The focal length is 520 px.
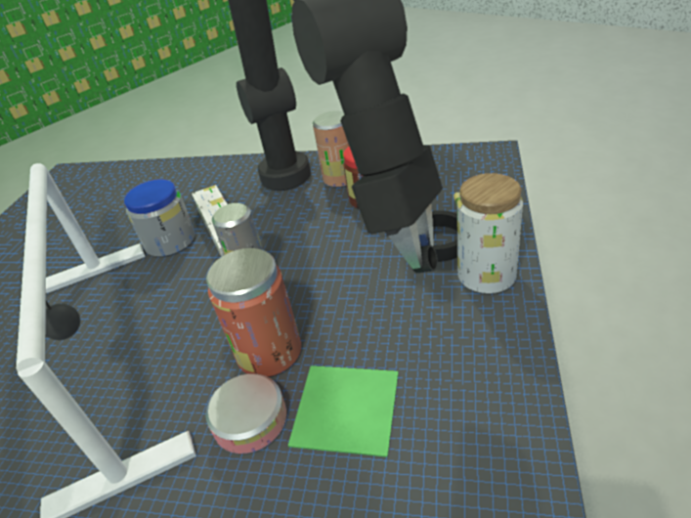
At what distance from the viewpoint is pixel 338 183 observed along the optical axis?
0.944 m

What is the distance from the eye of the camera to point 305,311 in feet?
2.360

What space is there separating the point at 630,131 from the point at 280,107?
1832 mm

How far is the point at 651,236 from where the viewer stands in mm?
1669

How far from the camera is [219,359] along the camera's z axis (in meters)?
0.674

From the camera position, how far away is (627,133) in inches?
85.04

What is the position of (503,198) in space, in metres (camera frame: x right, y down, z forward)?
(0.184, -0.070, 0.610)

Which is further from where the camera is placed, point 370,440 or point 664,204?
point 664,204

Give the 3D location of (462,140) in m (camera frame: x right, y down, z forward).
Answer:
(0.517, -0.524, 2.311)

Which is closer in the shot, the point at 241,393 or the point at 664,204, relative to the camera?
the point at 241,393

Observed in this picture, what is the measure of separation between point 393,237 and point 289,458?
257 millimetres

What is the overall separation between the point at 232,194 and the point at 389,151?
0.569 m

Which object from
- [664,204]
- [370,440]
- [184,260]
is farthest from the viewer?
[664,204]

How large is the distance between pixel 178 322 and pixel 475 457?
0.438 m

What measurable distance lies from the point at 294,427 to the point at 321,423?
0.097ft

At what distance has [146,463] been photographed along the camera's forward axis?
21.95 inches

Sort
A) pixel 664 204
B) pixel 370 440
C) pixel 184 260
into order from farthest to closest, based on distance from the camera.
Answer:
pixel 664 204
pixel 184 260
pixel 370 440

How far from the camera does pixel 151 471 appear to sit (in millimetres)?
551

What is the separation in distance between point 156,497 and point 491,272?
1.515 feet

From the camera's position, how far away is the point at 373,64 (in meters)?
0.467

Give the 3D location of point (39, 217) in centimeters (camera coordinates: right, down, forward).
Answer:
(-36.7, -5.0, 61.9)

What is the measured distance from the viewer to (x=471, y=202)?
617mm
